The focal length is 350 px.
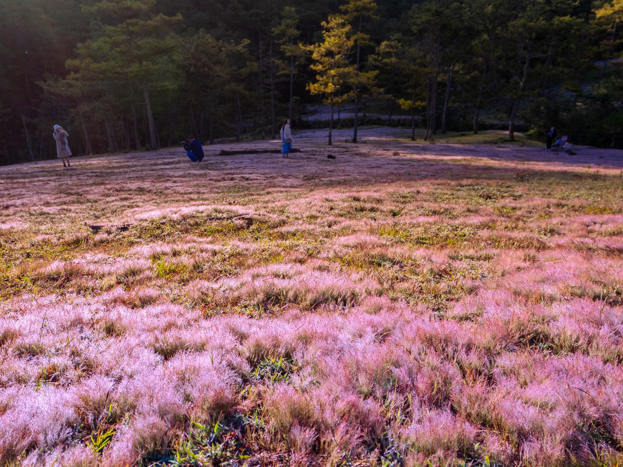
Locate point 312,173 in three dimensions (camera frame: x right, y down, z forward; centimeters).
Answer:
(-12, -314, 1781)

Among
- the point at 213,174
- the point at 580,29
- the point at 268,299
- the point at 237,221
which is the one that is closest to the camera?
the point at 268,299

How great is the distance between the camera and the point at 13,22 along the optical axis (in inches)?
1996

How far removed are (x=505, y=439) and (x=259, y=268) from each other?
3.58 m

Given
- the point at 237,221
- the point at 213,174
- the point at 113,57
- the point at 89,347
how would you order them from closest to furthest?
the point at 89,347, the point at 237,221, the point at 213,174, the point at 113,57

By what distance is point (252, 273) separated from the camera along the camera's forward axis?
5.09 metres

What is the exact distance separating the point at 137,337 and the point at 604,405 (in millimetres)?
3601

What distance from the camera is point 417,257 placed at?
601 cm

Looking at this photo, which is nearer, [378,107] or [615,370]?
[615,370]

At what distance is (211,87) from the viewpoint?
5132cm

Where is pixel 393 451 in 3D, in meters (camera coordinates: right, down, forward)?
(0.45, 1.28, 2.27)

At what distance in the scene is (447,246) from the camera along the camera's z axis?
269 inches

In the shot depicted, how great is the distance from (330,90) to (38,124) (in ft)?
160

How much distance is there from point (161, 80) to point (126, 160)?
17.5 meters

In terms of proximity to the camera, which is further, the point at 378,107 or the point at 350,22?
the point at 378,107

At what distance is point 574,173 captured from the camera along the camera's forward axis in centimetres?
1881

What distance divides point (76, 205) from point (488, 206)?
40.8 ft

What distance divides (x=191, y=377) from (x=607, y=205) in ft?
39.1

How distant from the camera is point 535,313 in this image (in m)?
4.08

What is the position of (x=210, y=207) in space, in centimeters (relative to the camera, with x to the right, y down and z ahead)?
(-296, -77, 961)

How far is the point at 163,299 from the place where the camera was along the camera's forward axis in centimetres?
415

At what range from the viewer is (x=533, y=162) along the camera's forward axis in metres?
26.0

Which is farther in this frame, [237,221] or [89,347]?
[237,221]
